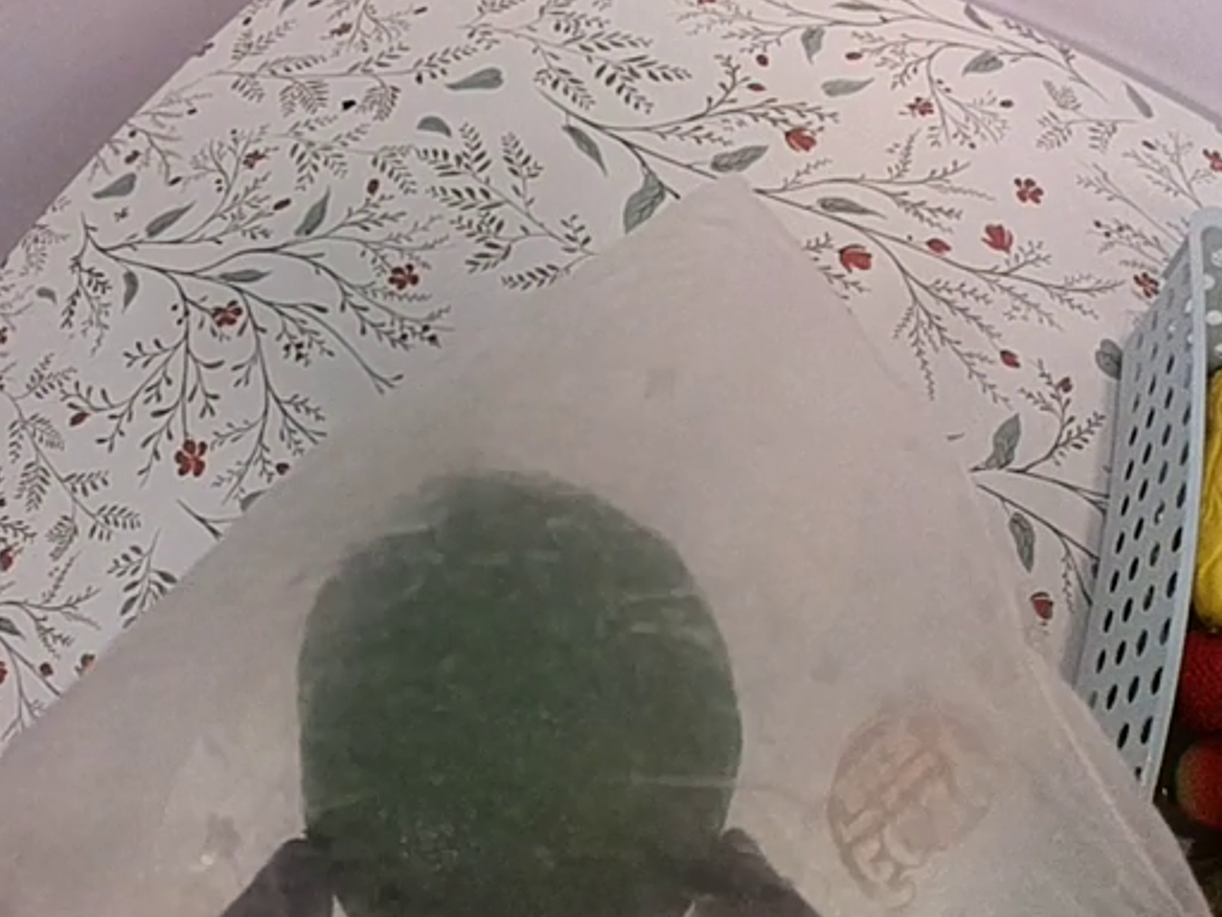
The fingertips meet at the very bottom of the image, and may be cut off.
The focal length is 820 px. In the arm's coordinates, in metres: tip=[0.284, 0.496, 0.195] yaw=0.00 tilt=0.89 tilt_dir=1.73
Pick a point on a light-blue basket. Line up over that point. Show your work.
Light-blue basket: pixel (1180, 342)
Where the gripper would land: (614, 832)
Error right in the image ≈ 0.219 m
Error up in the image ≈ 0.131 m
Image right, in the arm's axes = (cos(yaw), sin(yaw)) = (cos(0.00), sin(0.00)) = (1.000, 0.000)
Image up, in the arm's axes = (-sin(yaw), cos(yaw)) = (0.000, 1.000)
Move = error right × image right + error up × image up = 0.219 × (1.000, 0.000) + 0.131 × (0.000, 1.000) = (0.219, 0.131) m
New position = tip + move = (0.284, 0.496) + (0.219, 0.131) = (0.503, 0.627) m
Length of the move = √(0.219² + 0.131²) = 0.255 m
Lined up to begin with (within 0.02 m)? 0.255 ≥ 0.02, so no
